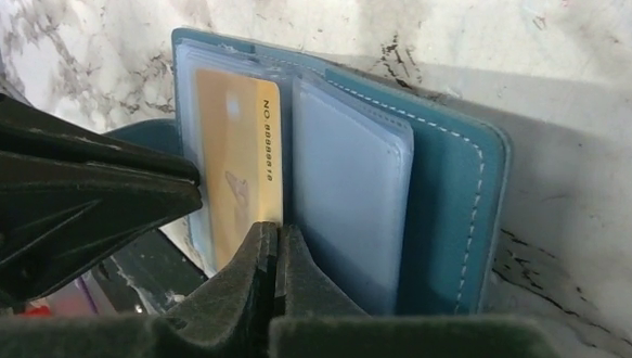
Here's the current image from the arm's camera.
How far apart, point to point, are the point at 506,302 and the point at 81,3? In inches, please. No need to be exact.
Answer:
roughly 12 in
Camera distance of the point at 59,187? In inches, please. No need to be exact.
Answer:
roughly 6 in
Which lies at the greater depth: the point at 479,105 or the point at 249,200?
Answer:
the point at 249,200
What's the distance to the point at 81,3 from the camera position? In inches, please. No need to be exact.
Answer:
roughly 11 in
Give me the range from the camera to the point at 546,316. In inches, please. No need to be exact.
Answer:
roughly 4 in
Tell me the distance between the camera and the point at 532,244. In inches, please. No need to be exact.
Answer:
roughly 4 in
